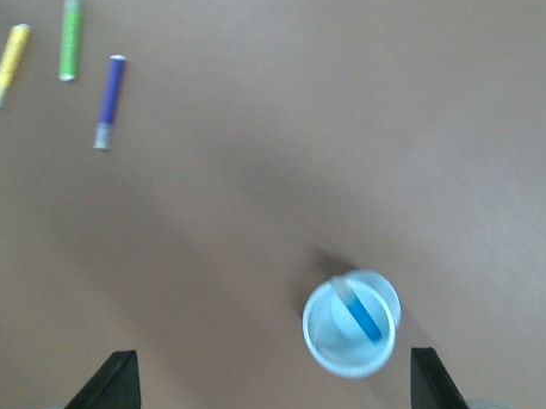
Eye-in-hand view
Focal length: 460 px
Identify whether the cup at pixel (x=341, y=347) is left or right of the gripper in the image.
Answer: right
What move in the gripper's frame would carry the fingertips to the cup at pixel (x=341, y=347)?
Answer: right by 52 mm / down by 147 mm / forward by 310 mm
